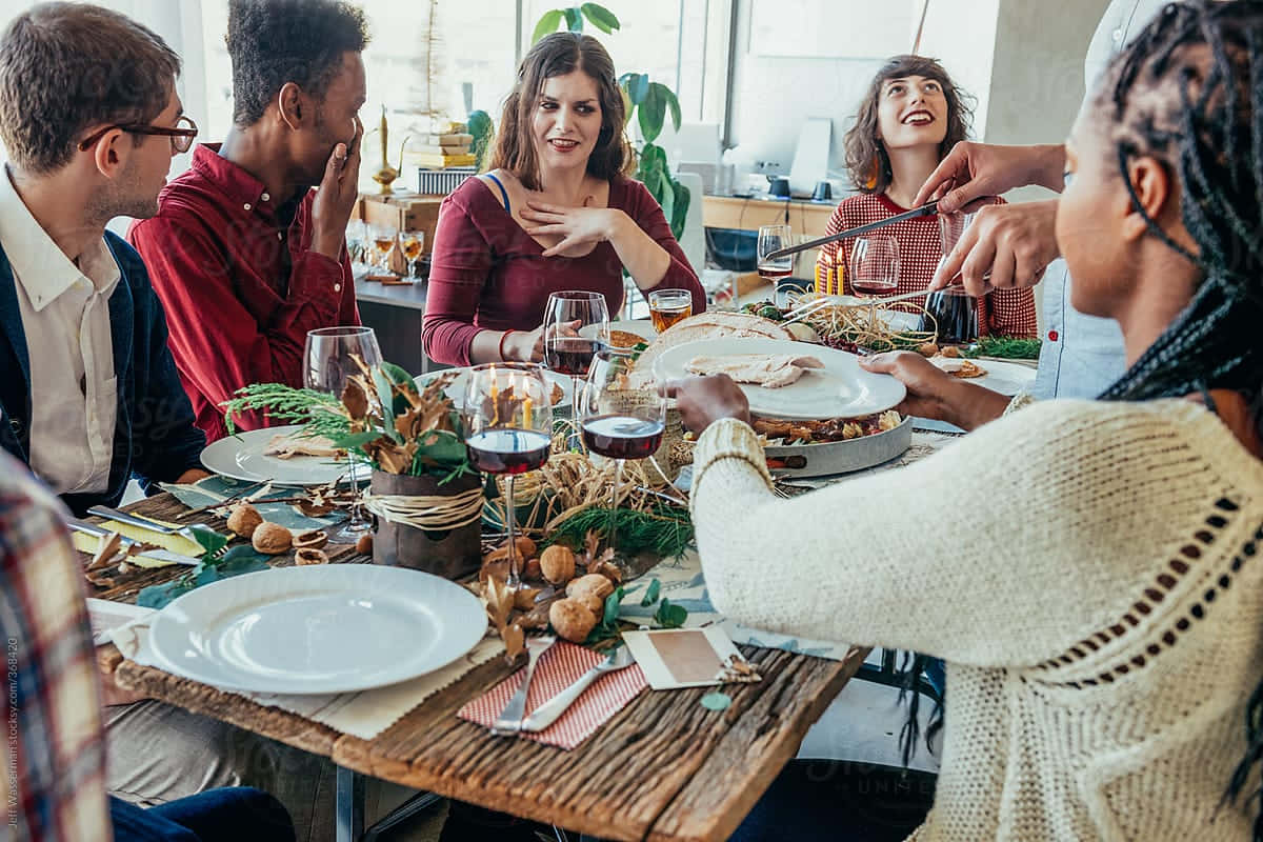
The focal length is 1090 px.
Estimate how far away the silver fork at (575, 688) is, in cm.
93.6
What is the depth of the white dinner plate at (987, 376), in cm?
209.0
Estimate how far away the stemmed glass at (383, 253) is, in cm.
374.6
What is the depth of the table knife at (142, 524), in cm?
125.1
